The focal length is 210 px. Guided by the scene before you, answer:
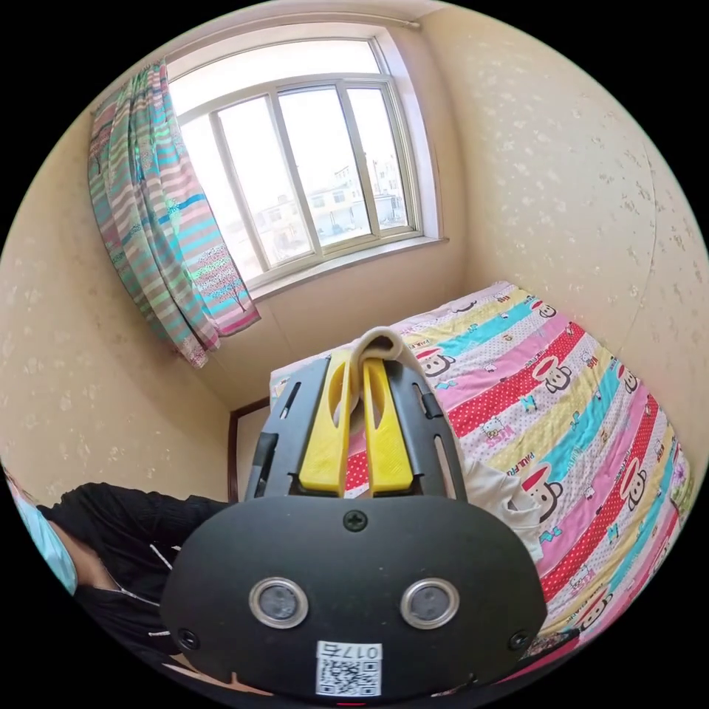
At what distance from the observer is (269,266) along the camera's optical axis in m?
1.251

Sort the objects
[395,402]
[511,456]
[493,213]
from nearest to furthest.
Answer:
[395,402], [511,456], [493,213]

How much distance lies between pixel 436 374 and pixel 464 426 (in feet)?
0.850

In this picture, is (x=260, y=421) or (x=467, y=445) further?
(x=260, y=421)

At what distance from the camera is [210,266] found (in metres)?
0.860

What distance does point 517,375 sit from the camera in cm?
70.7

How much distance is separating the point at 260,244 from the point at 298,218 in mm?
304

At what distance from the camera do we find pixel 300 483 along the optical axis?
0.061 metres

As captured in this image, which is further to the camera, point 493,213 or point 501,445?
point 493,213

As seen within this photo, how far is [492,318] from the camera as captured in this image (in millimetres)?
982

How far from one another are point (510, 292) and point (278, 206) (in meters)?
1.606

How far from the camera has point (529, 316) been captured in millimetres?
920

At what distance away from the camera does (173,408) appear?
39.84 inches

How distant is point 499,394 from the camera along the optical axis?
0.676 metres

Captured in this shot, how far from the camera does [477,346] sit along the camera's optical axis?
0.872 m

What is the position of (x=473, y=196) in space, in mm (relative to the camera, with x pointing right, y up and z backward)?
(847, 1192, -1059)

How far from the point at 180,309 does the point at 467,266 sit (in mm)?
2006

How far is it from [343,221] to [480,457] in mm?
1540

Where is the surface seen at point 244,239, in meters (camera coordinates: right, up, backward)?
(-0.711, 0.787, -1.079)

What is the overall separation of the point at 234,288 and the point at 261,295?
179 mm

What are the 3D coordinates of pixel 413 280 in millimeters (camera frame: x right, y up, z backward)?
(423, 603, -1411)

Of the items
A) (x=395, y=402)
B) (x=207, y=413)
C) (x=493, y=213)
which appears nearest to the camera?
(x=395, y=402)

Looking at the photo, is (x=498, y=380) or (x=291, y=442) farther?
(x=498, y=380)
